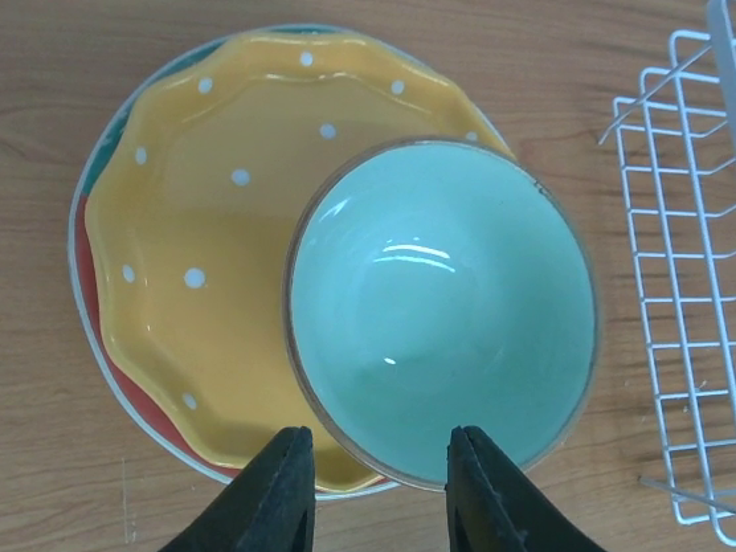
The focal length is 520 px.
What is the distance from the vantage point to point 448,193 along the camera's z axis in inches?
7.69

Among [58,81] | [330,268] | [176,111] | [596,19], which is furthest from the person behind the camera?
[596,19]

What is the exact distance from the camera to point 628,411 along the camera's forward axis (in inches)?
13.12

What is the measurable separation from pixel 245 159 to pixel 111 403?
0.13 m

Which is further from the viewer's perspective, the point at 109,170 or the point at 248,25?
the point at 248,25

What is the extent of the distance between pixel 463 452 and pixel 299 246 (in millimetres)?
93

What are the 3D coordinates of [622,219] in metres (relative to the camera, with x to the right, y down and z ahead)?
(0.179, -0.040, 0.361)

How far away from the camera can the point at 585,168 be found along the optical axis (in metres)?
0.36

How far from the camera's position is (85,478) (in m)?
0.23

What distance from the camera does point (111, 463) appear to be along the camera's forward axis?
0.783 ft

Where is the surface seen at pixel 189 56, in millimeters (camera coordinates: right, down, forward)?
(-76, -94, 219)

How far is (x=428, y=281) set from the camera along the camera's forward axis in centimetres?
21.2

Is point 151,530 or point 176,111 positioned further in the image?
point 151,530

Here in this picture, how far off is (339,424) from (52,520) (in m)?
0.16

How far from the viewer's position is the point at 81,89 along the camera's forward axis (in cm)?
26.4

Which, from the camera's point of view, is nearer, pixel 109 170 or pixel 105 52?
pixel 109 170

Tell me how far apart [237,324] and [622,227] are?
0.28m

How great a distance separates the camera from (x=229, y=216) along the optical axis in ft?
0.71

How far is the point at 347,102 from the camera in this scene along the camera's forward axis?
0.24 meters

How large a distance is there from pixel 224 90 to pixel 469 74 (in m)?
0.19

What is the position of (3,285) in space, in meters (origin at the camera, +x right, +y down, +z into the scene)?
(-0.168, 0.004, 0.238)

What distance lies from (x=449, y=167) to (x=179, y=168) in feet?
0.36

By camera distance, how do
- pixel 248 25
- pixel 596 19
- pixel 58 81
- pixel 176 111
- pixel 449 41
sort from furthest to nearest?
pixel 596 19 > pixel 449 41 > pixel 248 25 > pixel 58 81 > pixel 176 111
